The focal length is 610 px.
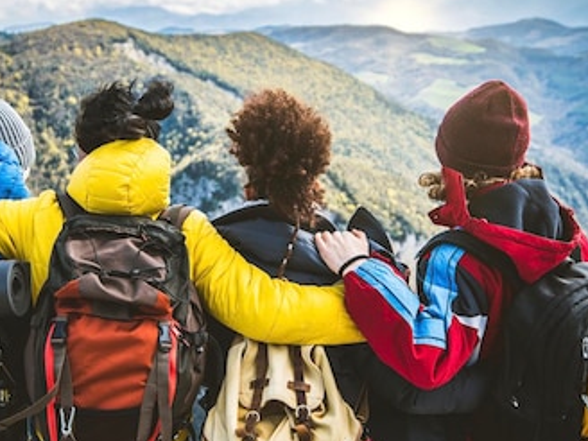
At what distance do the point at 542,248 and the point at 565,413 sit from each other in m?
0.61

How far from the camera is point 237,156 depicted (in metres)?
2.39

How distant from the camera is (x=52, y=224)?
88.6 inches

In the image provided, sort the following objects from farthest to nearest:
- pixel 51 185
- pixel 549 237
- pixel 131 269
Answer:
1. pixel 51 185
2. pixel 549 237
3. pixel 131 269

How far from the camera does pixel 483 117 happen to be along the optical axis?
8.33 ft

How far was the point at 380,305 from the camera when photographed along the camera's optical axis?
2.15 m

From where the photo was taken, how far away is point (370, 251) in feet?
7.82

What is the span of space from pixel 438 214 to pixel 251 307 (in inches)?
35.5

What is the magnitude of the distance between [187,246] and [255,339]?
17.1 inches

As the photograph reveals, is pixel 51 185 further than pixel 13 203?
Yes

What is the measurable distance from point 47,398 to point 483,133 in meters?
1.93

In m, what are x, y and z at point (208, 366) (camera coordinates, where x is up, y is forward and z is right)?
(-0.57, 2.33, -0.33)

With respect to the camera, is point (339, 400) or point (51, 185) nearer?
point (339, 400)

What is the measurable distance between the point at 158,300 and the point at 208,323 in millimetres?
438

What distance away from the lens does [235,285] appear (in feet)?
7.26

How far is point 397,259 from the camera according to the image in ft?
8.21

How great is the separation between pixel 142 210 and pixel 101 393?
678 millimetres

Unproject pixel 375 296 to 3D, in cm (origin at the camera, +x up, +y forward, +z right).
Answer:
(-27, 216, 28)

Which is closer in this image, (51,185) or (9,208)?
(9,208)

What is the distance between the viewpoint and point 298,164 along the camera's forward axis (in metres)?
2.33

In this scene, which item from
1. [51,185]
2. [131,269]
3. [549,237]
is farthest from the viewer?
[51,185]

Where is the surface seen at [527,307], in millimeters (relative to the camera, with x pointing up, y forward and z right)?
(-319, 2285, 839)

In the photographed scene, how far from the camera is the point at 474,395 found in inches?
95.3
